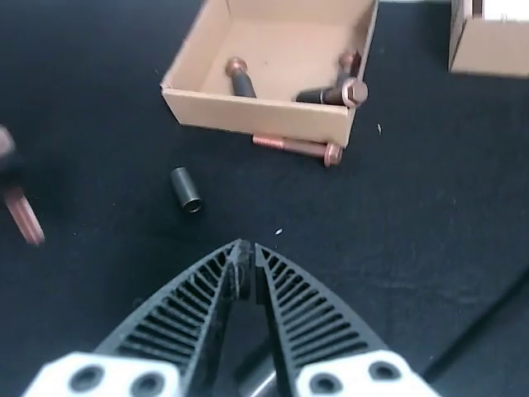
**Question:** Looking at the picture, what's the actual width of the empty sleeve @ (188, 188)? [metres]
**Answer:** Best guess: 0.015 metres.

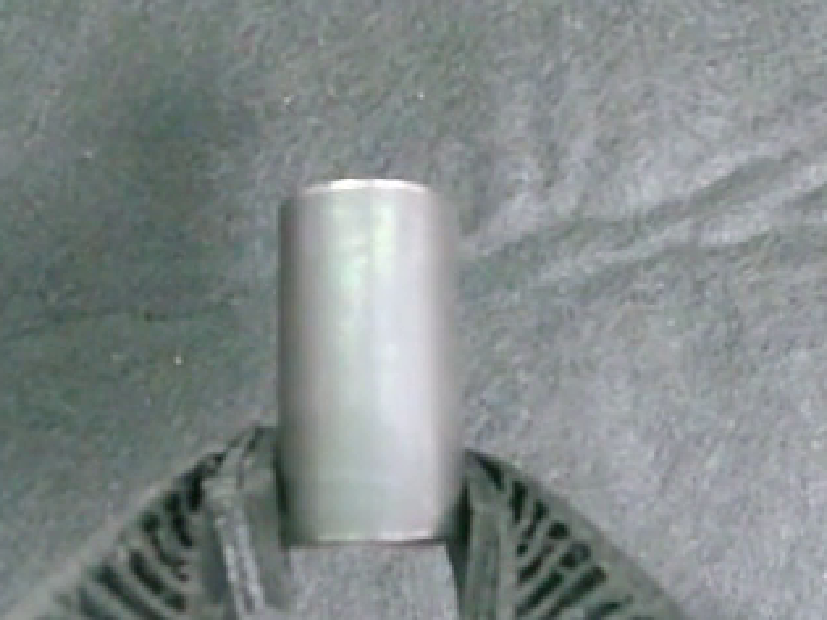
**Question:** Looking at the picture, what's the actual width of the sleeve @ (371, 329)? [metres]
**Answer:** Best guess: 0.019 metres.

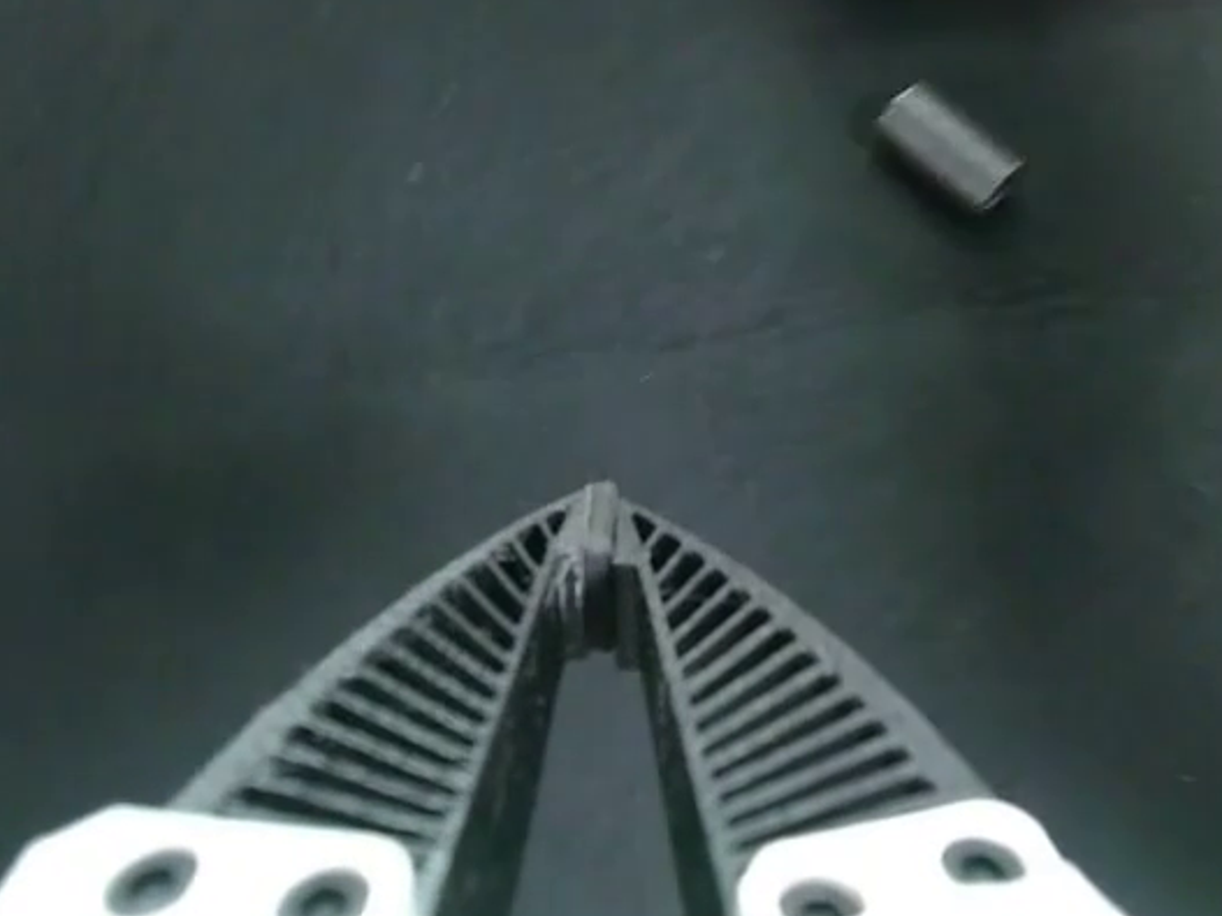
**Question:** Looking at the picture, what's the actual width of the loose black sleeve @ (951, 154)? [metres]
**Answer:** Best guess: 0.018 metres.

